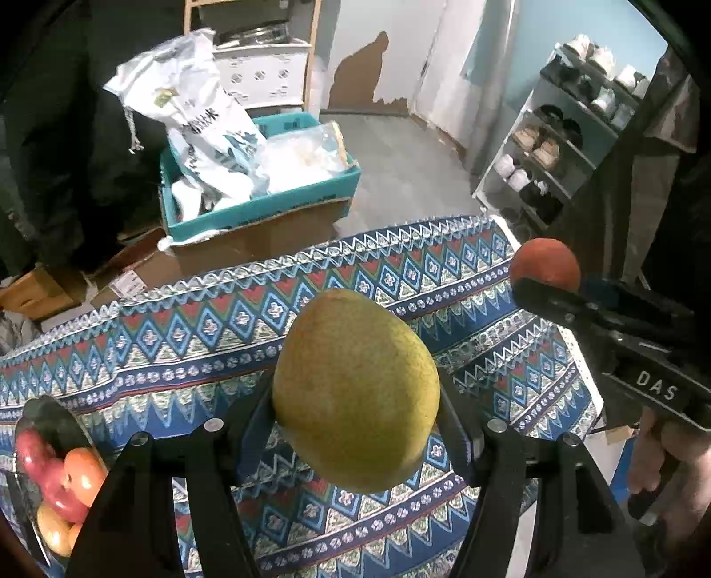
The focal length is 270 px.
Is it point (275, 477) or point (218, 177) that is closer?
point (275, 477)

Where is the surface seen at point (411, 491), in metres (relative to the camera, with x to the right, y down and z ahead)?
(0.059, 0.193, 0.222)

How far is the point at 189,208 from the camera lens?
1.283 ft

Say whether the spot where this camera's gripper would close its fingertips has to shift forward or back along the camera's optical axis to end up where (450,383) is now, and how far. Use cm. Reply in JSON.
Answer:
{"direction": "back", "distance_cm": 3.5}

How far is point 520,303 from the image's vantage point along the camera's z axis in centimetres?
12.5

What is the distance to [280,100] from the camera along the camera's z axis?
503mm

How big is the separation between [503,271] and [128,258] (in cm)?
83.9

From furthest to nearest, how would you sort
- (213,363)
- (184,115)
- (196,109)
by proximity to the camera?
(196,109), (184,115), (213,363)

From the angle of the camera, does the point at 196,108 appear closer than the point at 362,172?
Yes

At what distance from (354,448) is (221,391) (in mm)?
208

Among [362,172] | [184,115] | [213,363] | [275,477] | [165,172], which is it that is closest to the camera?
[275,477]

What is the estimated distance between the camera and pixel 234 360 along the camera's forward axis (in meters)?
0.251

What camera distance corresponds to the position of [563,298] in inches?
3.98

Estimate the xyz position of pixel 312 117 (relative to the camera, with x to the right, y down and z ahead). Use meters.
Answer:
(-0.095, -0.418, 0.518)

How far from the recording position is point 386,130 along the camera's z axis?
1329 mm

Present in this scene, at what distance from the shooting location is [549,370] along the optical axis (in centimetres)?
31.4

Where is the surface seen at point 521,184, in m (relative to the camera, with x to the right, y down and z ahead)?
(0.672, -0.462, 0.875)

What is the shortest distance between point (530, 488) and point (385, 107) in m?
1.876

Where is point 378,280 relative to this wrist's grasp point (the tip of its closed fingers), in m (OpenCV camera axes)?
(0.031, -0.058, 0.201)

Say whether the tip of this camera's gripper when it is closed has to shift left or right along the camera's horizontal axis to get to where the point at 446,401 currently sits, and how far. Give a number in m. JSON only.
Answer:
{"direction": "right", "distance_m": 0.033}

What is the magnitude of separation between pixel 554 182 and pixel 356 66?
117.2 centimetres

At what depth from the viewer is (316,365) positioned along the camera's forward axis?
0.080 meters

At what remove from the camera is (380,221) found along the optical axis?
0.917 metres

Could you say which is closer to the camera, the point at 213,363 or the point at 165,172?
the point at 213,363

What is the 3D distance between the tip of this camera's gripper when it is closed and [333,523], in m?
0.187

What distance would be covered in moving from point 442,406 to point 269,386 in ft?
0.212

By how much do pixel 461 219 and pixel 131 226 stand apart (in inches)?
32.33
